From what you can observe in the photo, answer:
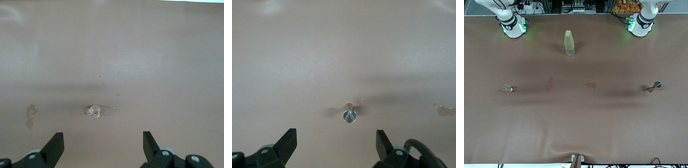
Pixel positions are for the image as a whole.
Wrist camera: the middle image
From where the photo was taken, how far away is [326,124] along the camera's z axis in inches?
23.74

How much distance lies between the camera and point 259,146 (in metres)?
0.62

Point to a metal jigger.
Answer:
(349, 114)

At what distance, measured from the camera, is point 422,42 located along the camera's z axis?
56.4cm

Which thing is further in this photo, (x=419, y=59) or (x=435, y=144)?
(x=435, y=144)

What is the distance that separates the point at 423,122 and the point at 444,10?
0.47 m

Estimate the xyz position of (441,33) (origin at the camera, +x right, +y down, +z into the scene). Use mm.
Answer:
(400, -217, 560)

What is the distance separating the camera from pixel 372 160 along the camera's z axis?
0.62 m

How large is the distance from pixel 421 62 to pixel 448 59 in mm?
113

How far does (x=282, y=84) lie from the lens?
586mm

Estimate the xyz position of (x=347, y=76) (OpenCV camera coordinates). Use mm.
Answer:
(10, -37, 581)

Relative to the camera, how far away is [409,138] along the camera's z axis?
60.9 cm

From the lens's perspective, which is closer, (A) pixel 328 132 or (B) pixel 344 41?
(B) pixel 344 41

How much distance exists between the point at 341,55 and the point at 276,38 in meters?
0.28

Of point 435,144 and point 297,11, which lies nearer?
point 297,11

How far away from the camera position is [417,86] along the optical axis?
0.58 m

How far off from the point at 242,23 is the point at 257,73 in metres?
0.22

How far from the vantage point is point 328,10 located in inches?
21.77
